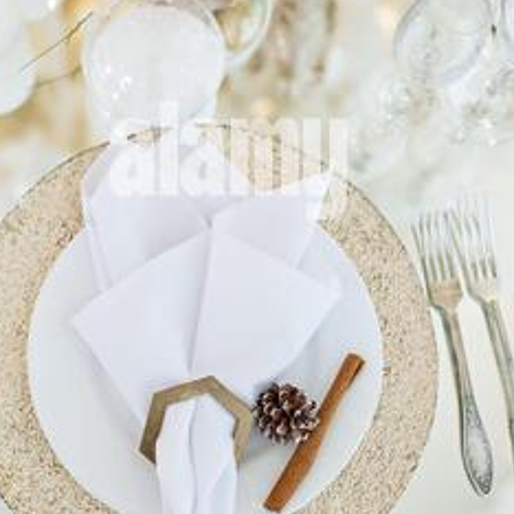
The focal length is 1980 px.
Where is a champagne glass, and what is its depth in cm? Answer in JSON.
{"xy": [422, 69], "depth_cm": 143.3}
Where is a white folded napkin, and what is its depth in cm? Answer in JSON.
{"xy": [196, 310], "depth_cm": 131.7}
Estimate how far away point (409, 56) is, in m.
1.44
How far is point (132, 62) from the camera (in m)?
1.39
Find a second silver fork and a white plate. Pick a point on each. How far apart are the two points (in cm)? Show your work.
Second silver fork: at (447, 310), depth: about 138.7 cm
White plate: at (117, 436), depth: about 130.5 cm
Offset in the image plane: about 23.9 cm
Depth offset = 138.7 - 130.5 = 8.2 cm
Straight-line distance = sqrt(offset in the image plane^2 + depth offset^2) = sqrt(23.9^2 + 8.2^2) = 25.3 cm
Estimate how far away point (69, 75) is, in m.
1.44
